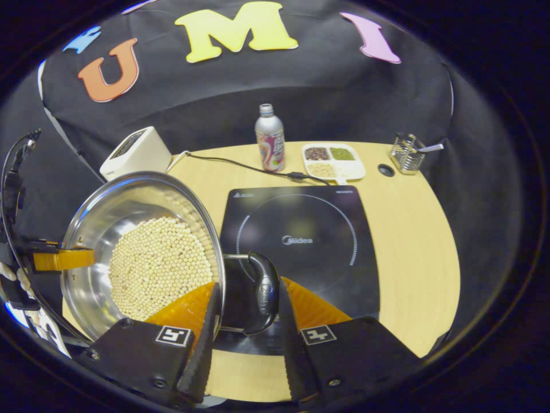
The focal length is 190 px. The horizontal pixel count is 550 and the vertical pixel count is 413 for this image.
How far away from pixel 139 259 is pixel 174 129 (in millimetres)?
441

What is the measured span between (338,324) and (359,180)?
41.0cm

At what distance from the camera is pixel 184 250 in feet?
0.65

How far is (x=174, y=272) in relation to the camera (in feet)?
0.60

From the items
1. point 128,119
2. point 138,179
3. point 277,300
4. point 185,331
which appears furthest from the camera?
point 128,119

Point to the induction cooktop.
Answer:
(300, 241)

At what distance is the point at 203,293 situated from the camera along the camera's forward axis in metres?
0.12

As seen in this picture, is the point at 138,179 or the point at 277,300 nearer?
the point at 277,300

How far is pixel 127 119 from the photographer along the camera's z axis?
35.2cm

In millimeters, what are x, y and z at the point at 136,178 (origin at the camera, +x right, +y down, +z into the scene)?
(-166, -41, 173)

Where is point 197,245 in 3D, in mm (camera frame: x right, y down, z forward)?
(-91, 53, 200)

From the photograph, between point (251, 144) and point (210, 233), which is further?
point (251, 144)

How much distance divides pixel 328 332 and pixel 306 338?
0.01 meters

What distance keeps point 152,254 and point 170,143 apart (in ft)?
1.46

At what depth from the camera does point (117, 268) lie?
0.18 m

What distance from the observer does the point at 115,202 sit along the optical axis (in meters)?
0.18

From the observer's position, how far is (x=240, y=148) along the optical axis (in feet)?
1.70

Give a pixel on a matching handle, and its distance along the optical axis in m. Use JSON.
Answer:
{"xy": [264, 292], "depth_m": 0.122}

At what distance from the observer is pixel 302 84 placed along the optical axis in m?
0.36
